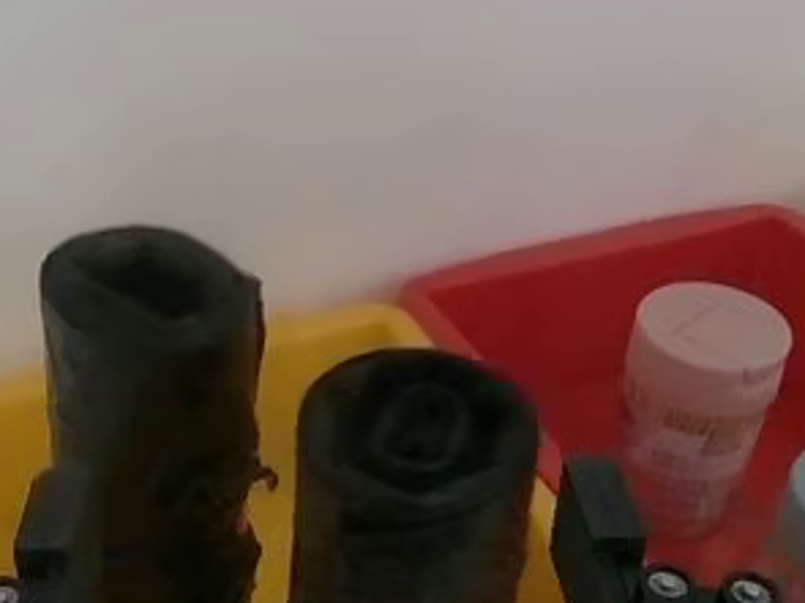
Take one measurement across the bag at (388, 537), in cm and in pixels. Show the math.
Actual span ≈ 4.4 cm
Opposite edges: (293, 533), (531, 544)
Apparent span = √((531 - 293)² + (544 - 533)²) = 238 px
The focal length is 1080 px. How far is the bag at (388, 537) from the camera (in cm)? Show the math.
Distance from the camera = focal length × actual span / apparent span = 1080 × 4.4 / 238 = 20.0 cm
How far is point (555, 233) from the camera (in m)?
0.434
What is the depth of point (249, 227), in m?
0.367
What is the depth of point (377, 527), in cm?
18.2
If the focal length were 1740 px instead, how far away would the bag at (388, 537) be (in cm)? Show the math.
Distance from the camera = focal length × actual span / apparent span = 1740 × 4.4 / 238 = 32.2 cm
